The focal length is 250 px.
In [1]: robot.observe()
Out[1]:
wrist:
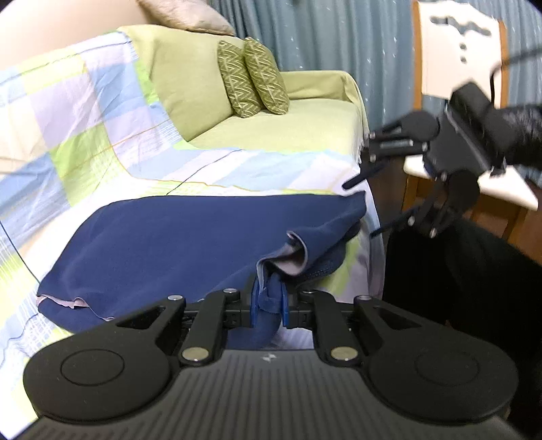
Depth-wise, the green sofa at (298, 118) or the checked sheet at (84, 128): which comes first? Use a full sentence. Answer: From the camera's viewpoint, the closer of the green sofa at (298, 118) and the checked sheet at (84, 128) is the checked sheet.
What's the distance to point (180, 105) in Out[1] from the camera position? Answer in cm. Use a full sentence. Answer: In camera coordinates, point (180, 105) in Out[1] has a depth of 73.7cm.
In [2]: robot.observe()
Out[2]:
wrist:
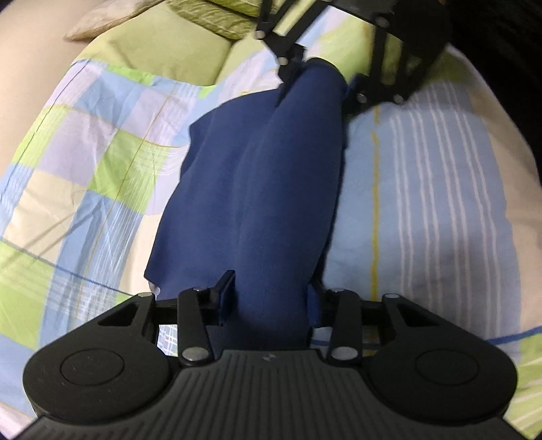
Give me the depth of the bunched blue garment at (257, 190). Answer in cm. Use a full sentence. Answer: Along the camera's viewing axis, the bunched blue garment at (257, 190) is 13.9cm out.
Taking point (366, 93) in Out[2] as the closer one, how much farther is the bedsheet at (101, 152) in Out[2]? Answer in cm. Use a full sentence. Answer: From the viewpoint, the bedsheet at (101, 152) in Out[2] is farther than point (366, 93) in Out[2] by approximately 29.7cm.
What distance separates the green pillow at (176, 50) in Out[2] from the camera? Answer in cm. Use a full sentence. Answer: From where the picture was taken, the green pillow at (176, 50) in Out[2] is about 65.8cm away.
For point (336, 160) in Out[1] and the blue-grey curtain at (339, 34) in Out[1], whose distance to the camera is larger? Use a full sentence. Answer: Measured from the camera, the farther of point (336, 160) in Out[1] and the blue-grey curtain at (339, 34) in Out[1] is the blue-grey curtain at (339, 34) in Out[1].
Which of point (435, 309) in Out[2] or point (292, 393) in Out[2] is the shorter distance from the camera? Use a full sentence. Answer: In the depth comparison of point (435, 309) in Out[2] and point (292, 393) in Out[2], the closer one is point (292, 393) in Out[2].
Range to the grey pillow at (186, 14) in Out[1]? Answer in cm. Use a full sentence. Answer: The grey pillow at (186, 14) in Out[1] lies at roughly 77.1cm from the camera.
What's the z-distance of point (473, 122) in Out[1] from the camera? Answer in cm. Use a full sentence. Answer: From the lens, point (473, 122) in Out[1] is about 19.1cm away.
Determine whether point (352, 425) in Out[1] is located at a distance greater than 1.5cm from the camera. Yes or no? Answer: Yes
